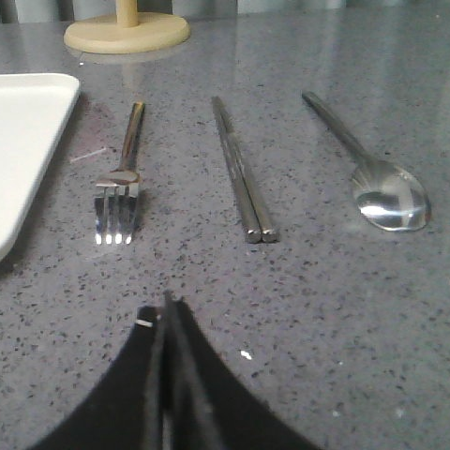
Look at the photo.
Q: To drag the fork handle at <129, 145> away from the spoon at <390, 197>, should I pull it rightward in the picture?
A: no
Q: If the image is given a quarter turn clockwise, would the spoon at <390, 197> end up below or above the fork handle at <129, 145>?
A: below
